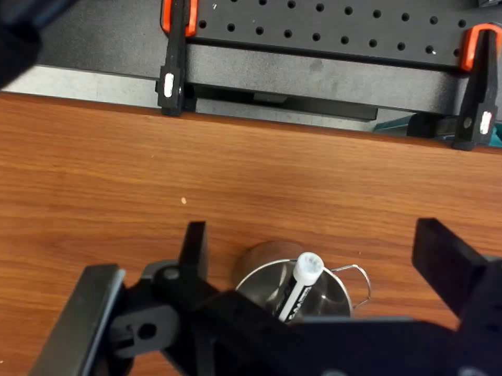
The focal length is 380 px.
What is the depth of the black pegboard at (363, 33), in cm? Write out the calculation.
Actual size: about 23.8 cm
Edges: (196, 33), (464, 33)
Size in the image = 464 - 196 = 268 px
Depth = focal length * actual size / size in the image = 380 * 23.8 / 268 = 33.7 cm
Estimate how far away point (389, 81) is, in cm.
35.8
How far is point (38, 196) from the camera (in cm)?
34.6
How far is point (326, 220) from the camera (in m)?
0.353
